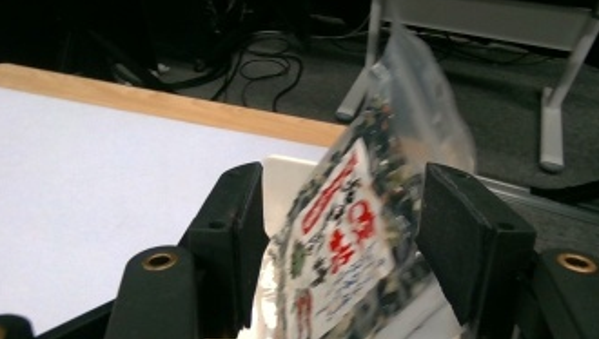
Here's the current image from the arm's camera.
what's the real distance the surface at <376, 274> to the surface at <587, 125>
Answer in cm. Format: JSON
=> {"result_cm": 163.0}
how far is it the surface at <271, 55> to the surface at <391, 140>
Answer in cm. Format: JSON
=> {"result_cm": 174.5}
Camera-wise, the surface at <376, 274> or the surface at <271, 55>, which is closer? Format: JSON
=> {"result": "surface at <376, 274>"}
How far apart, point to point, are the surface at <394, 276> and the surface at <276, 9>? Answer in cm. Format: JSON
=> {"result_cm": 195.0}
The surface at <391, 140> closer than the surface at <411, 232>? Format: JSON
=> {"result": false}
What is the distance between the camera and the surface at <394, 276>? Answer in cm. Format: JSON
=> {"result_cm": 18.1}
